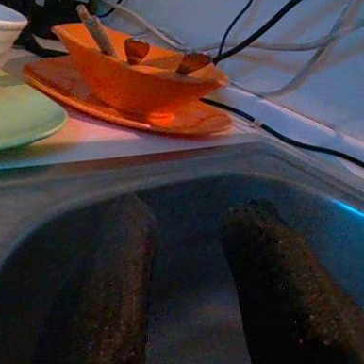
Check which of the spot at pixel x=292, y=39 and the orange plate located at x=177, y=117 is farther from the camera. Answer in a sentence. The more distant is the spot at pixel x=292, y=39.
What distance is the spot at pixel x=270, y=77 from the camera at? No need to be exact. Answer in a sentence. I'd say 0.50m.
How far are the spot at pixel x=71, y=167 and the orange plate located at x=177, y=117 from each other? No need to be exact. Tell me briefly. Approximately 0.17m.
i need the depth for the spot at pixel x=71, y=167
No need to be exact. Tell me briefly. Close to 0.25m.
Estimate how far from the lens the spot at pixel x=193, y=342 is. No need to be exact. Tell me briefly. Estimated at 0.37m.
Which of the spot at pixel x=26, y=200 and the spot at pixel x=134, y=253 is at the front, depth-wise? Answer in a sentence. It's the spot at pixel x=134, y=253.
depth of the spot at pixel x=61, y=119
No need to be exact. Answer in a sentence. That's 0.26m.
